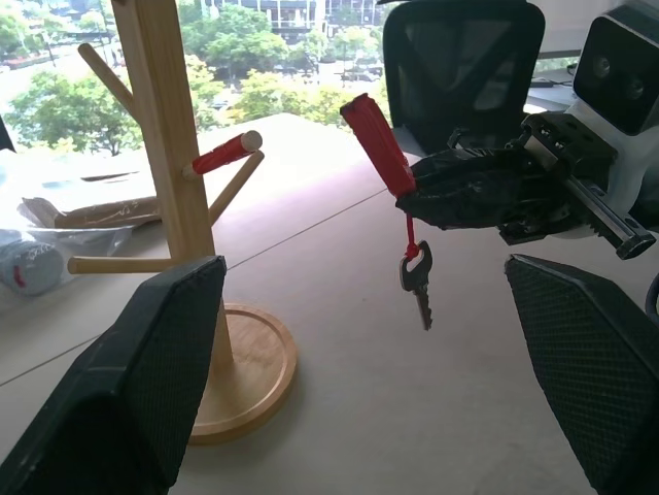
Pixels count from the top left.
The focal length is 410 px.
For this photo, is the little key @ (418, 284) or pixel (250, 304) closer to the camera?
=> the little key @ (418, 284)
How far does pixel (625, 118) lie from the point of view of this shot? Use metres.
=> 0.175 metres
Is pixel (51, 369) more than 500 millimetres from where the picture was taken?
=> nope
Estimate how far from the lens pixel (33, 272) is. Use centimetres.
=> 39.2 centimetres
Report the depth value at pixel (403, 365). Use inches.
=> 12.9 inches
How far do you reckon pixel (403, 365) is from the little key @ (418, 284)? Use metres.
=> 0.142 metres
